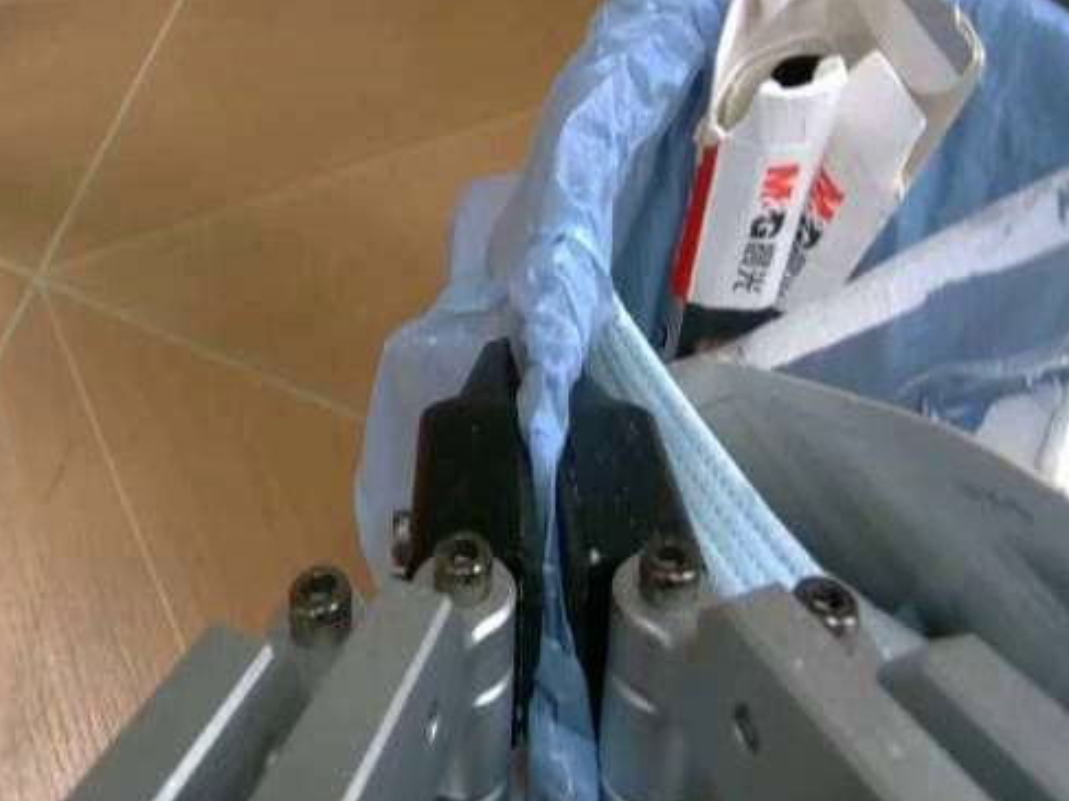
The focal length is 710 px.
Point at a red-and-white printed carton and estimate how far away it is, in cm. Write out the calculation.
Pixel: (802, 139)
Endpoints: (713, 72), (947, 130)
Apparent size = sqrt((947 - 713)**2 + (130 - 72)**2) = 241 px
Physical size ~ 4.5 cm
Depth = focal length * physical size / apparent size = 710 * 4.5 / 241 = 13.3 cm
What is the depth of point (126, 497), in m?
0.333
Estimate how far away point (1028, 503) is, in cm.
11.1
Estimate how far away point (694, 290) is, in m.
0.153
